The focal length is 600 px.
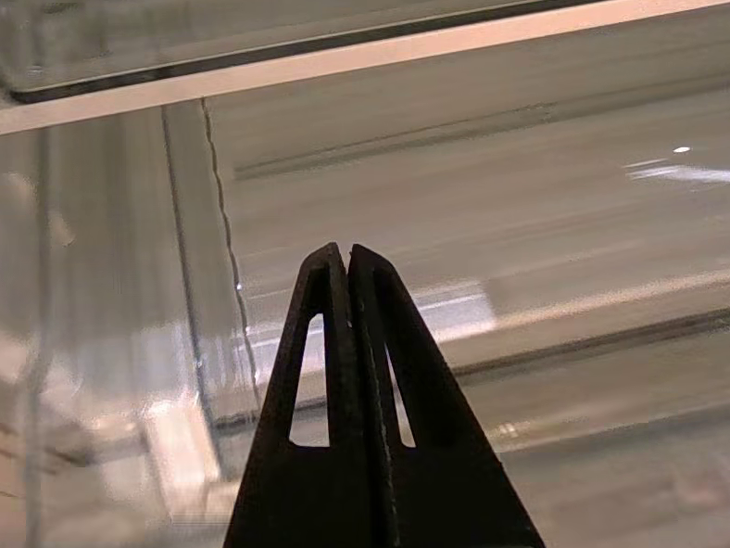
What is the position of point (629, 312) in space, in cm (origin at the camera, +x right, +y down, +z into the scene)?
(14.5, 2.1, 35.2)

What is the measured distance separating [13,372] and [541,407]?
0.859ft

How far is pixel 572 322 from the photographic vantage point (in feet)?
1.14

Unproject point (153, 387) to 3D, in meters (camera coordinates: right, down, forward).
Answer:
(-0.103, 0.055, 0.280)

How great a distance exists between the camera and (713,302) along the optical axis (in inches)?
14.23

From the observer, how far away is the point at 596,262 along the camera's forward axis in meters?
0.33

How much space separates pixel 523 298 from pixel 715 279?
0.360ft

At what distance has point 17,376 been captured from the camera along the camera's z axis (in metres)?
0.23

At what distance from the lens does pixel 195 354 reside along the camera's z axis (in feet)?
0.92

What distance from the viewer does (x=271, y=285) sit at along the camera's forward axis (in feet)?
0.96

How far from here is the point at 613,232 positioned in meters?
0.33

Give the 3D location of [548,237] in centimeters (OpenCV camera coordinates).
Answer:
(9.2, -1.8, 32.0)

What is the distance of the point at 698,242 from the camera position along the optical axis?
0.34 m

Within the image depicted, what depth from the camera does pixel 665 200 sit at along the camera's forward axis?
0.33 meters
